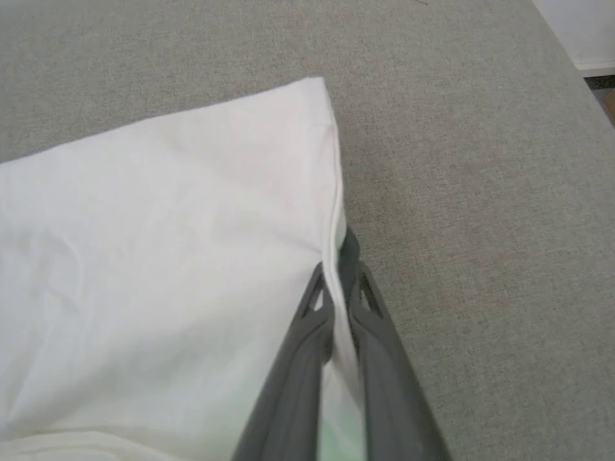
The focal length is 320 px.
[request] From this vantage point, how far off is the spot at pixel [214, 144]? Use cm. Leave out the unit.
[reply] 17.6
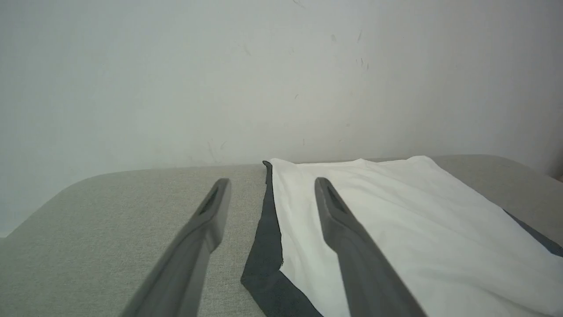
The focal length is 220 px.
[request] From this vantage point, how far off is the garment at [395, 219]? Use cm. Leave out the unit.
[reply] 29.8
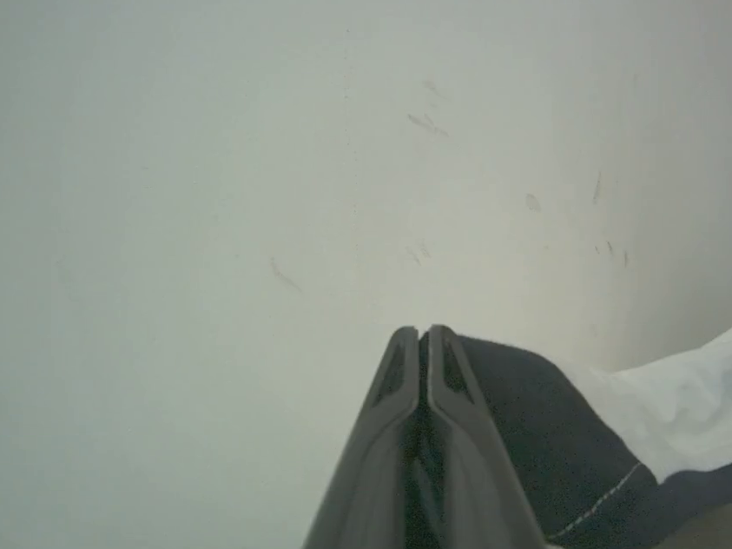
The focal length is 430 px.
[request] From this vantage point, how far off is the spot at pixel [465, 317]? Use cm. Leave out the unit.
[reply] 34.6
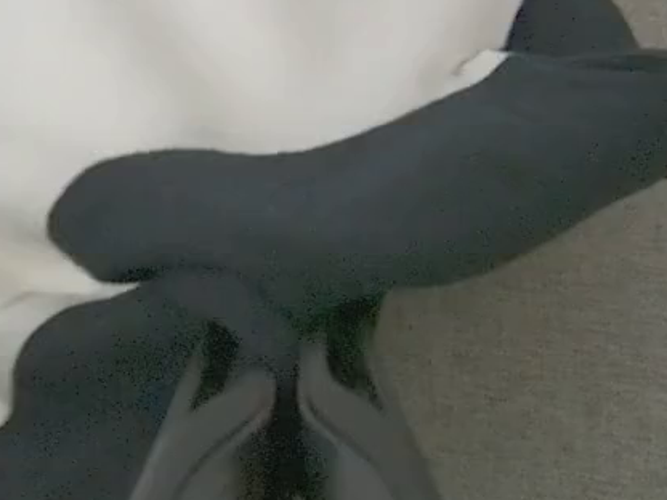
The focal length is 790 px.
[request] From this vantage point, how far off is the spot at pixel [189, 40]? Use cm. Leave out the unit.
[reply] 23.5
